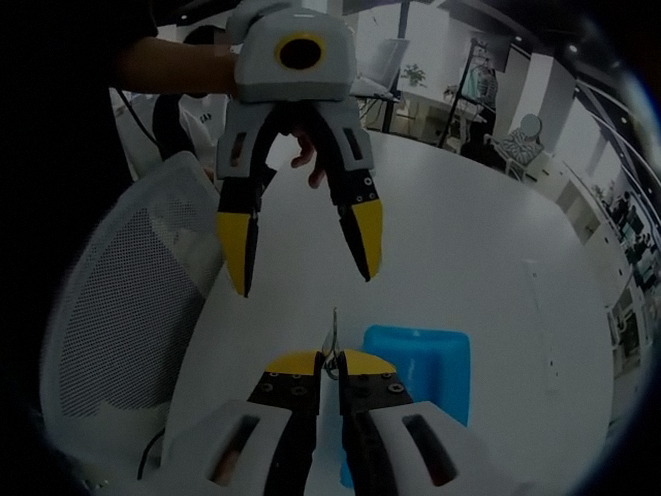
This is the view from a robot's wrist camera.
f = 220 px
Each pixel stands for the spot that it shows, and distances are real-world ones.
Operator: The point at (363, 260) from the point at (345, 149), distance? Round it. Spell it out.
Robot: three inches
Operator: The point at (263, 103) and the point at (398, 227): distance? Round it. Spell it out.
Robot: twelve inches
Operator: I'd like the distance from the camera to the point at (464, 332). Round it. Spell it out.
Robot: ten inches
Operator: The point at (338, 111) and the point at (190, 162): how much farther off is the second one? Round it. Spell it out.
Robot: four inches
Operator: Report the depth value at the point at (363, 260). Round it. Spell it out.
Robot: five inches
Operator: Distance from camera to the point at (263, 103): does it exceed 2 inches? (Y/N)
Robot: Y
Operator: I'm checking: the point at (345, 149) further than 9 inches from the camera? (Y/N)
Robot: N
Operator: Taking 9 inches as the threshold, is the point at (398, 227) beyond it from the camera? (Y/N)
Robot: Y
